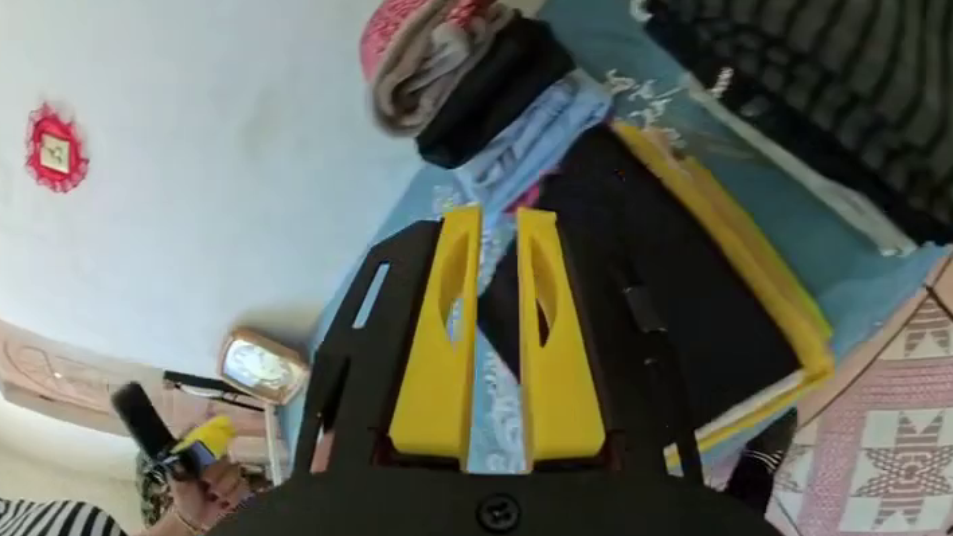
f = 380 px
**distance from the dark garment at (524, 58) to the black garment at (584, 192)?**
roughly 208 mm

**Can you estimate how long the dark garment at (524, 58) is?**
About 252 mm.

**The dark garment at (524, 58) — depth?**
481 mm, roughly.

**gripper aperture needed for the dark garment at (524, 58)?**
91 mm, roughly.

